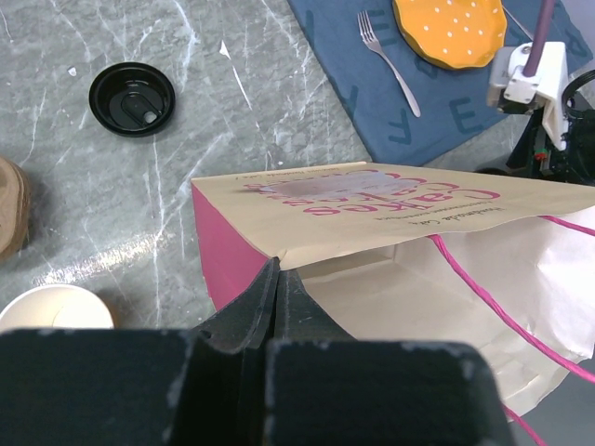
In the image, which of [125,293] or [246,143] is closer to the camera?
[125,293]

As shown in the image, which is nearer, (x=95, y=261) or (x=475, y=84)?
(x=95, y=261)

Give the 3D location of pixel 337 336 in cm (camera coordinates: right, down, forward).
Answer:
(0.9, 2.3, 7.7)

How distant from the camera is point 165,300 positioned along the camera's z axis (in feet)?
1.307

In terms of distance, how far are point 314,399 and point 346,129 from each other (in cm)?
48.5

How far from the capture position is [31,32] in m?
0.403

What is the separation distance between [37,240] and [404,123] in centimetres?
46.9

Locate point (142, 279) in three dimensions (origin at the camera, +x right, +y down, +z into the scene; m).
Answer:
(-0.167, 0.059, 0.395)

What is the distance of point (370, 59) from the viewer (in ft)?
1.667

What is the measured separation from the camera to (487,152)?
547mm

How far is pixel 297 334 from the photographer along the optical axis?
0.250ft

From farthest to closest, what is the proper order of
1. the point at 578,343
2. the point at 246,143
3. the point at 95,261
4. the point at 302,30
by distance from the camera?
1. the point at 302,30
2. the point at 246,143
3. the point at 95,261
4. the point at 578,343

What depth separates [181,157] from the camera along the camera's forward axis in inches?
16.78

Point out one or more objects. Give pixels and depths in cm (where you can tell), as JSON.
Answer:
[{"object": "open cup", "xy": [56, 307], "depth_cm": 29.9}, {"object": "paper bag", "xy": [371, 209]}, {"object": "loose black lid", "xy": [132, 98], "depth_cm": 41.5}, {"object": "orange plate", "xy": [450, 27], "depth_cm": 55.2}, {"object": "fork", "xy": [388, 61], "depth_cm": 51.4}]

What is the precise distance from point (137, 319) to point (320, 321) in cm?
35.9

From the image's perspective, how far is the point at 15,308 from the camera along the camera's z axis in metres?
0.284

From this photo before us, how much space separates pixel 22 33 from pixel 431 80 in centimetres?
52.2

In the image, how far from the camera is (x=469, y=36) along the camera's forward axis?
0.559 meters
